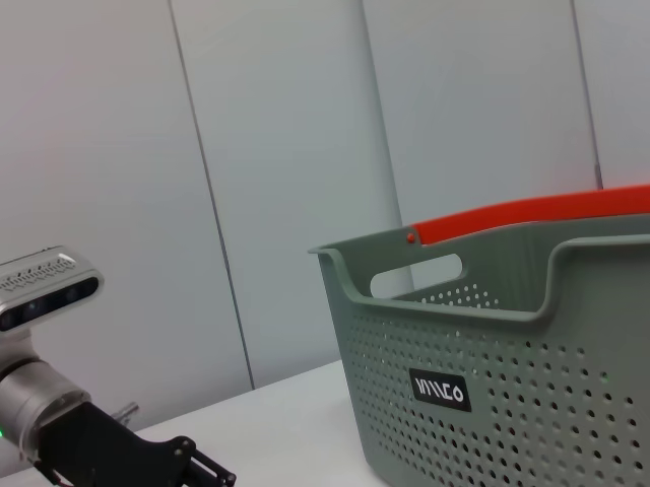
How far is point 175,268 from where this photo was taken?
83.3 centimetres

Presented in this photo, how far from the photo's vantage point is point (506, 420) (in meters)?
0.342

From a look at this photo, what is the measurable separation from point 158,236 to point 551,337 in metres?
0.623

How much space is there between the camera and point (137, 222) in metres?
0.811

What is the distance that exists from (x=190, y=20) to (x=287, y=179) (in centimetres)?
24.7

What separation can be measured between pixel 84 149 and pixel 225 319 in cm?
28.9

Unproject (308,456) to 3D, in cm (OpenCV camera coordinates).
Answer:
(-2.2, 19.8, 58.5)

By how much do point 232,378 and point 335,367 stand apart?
146 millimetres

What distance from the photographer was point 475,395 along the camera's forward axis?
35.9 centimetres

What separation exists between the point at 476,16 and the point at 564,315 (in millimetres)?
494

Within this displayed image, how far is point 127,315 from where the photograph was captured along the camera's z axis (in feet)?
2.652

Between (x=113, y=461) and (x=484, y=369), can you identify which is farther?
(x=113, y=461)

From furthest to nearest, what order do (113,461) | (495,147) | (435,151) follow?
(435,151)
(495,147)
(113,461)

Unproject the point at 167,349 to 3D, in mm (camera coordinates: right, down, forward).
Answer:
(-220, 138, 830)

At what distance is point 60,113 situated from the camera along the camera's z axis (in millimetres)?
770

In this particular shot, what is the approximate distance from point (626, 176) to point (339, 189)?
45.0cm

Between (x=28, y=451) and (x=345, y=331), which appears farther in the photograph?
(x=345, y=331)

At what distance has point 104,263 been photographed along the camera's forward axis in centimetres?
79.4

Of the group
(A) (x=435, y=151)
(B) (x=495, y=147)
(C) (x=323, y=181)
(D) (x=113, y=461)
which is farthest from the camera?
(C) (x=323, y=181)

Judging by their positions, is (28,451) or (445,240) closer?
(28,451)

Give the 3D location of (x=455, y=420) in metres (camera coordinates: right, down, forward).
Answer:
(0.077, 0.107, 0.381)

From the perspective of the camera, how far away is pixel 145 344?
81.8cm

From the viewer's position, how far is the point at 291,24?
0.882m
